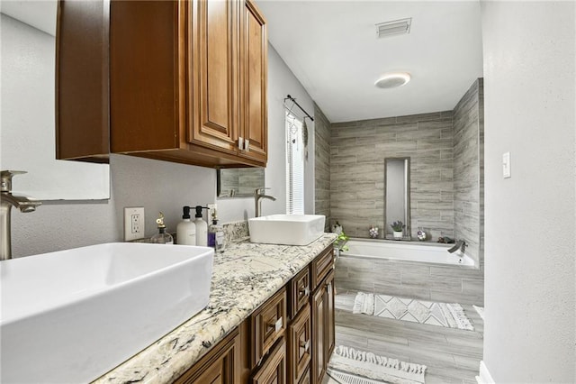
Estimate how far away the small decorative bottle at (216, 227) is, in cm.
137.0
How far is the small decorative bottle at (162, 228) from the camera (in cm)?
105.0
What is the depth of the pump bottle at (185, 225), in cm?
117.0
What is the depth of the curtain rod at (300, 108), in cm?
261.1
